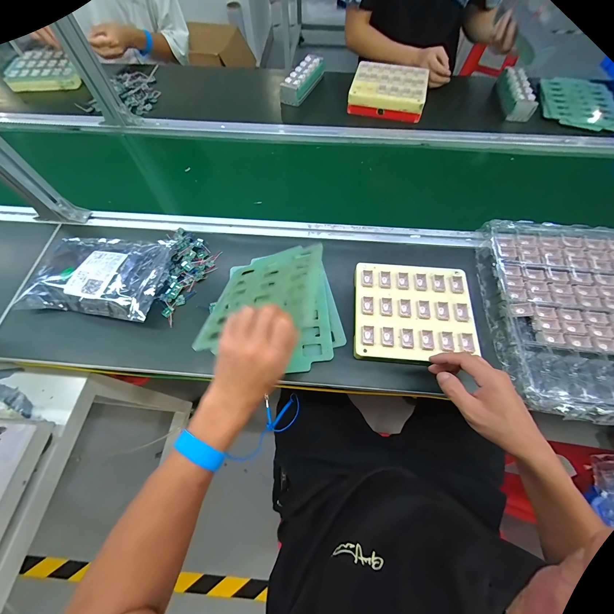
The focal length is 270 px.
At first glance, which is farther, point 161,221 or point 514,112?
point 514,112

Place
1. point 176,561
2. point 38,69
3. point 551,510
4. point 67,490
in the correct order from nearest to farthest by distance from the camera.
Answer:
point 176,561 → point 551,510 → point 38,69 → point 67,490

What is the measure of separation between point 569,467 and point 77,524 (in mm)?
1733

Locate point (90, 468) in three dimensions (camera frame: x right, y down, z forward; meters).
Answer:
(-0.821, 0.615, 1.021)

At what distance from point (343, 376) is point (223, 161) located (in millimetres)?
751

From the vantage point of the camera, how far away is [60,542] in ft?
3.087

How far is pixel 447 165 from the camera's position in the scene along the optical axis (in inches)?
31.57

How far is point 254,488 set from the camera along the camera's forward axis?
97.1 cm

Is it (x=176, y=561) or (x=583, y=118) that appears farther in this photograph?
(x=583, y=118)

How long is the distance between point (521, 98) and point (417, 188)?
1.085 feet

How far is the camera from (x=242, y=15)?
185.5 centimetres

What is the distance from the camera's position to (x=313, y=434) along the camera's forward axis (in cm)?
52.0

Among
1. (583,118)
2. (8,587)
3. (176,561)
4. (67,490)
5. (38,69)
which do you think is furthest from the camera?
(67,490)

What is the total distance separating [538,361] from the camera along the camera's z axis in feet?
1.452

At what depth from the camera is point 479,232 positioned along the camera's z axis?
0.553 m

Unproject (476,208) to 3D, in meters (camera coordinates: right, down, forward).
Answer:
(0.652, -0.380, 1.035)

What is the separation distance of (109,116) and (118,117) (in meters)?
0.024

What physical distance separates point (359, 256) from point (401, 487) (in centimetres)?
40.1

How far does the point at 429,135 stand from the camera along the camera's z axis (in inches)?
28.01

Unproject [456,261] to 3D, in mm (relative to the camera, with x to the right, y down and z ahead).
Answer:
(304, -92, 547)

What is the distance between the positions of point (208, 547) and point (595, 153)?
162.6 centimetres

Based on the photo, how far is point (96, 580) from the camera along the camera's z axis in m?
0.227

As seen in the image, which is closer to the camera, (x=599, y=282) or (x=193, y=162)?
(x=599, y=282)
